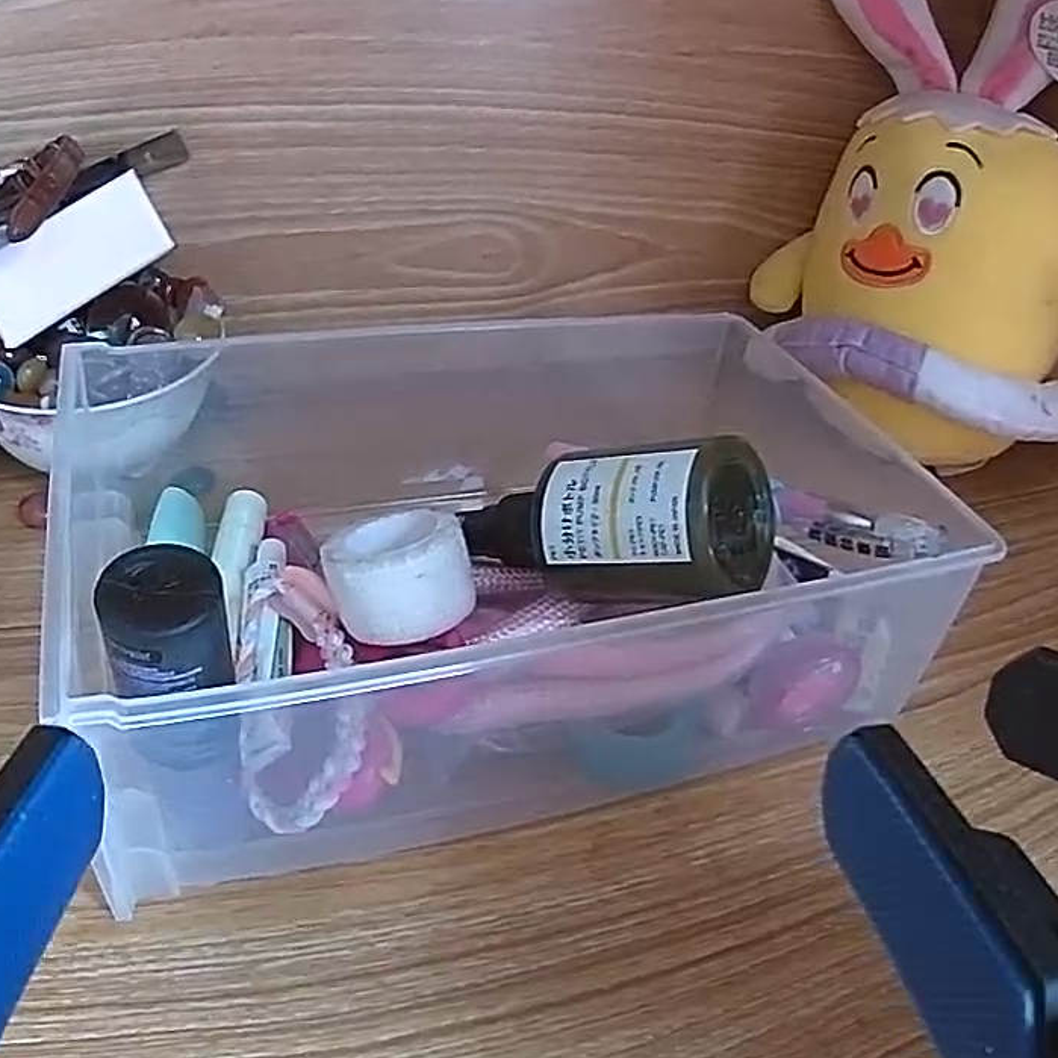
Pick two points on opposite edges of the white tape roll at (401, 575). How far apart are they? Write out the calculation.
Real span ≈ 3.7 cm
Opposite edges: (333, 596), (469, 561)
Span in pixels = sqrt((469 - 333)^2 + (596 - 561)^2) = 140 px
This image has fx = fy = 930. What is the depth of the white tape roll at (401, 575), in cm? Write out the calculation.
Distance from the camera = focal length * real span / span in pixels = 930 * 3.7 / 140 = 24.6 cm
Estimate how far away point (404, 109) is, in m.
0.386
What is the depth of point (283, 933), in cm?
20.7
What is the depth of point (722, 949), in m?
0.210
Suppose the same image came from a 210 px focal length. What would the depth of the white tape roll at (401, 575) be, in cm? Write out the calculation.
Distance from the camera = focal length * real span / span in pixels = 210 * 3.7 / 140 = 5.5 cm
